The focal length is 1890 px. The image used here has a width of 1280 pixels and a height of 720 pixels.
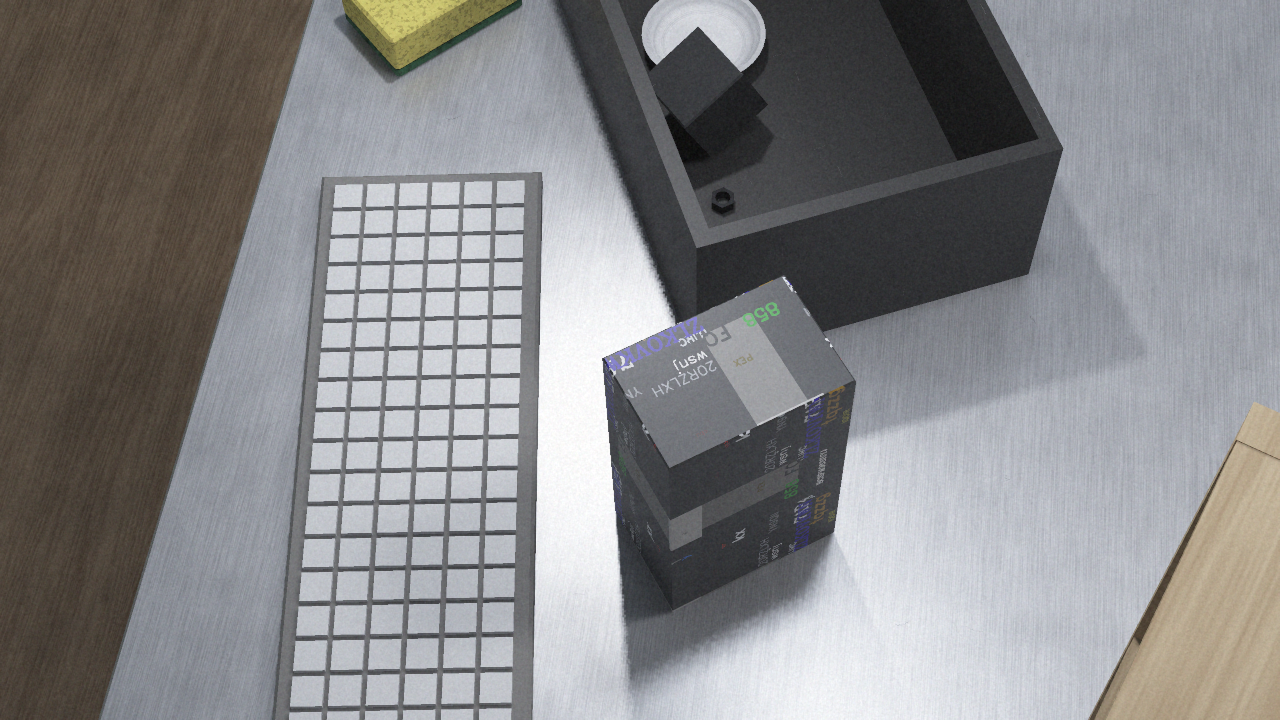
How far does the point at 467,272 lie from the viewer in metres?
1.075

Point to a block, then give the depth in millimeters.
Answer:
[705,91], 1086 millimeters

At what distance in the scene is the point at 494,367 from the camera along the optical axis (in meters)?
1.043

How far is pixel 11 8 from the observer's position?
218.9 centimetres

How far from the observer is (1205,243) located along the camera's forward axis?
1093 millimetres

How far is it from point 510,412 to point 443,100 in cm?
23.4

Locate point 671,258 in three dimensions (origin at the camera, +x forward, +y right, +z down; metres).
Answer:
(1.042, 0.017, -0.056)

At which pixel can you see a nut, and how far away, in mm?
(719, 195), 1111 mm

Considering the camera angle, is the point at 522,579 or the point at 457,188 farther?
the point at 457,188

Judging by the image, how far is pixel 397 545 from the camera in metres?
0.990

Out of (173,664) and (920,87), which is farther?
(920,87)

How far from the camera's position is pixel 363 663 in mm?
960

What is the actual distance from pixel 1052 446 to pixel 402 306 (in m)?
0.368

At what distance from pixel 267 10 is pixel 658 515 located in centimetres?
142.3

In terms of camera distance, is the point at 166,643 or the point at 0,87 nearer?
the point at 166,643

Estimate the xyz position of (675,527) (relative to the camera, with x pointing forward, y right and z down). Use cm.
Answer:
(89.9, 1.7, 8.0)

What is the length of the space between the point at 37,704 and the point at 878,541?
1045 mm

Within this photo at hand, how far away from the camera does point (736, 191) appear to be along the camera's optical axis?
111.6 centimetres

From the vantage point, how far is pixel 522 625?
3.179ft
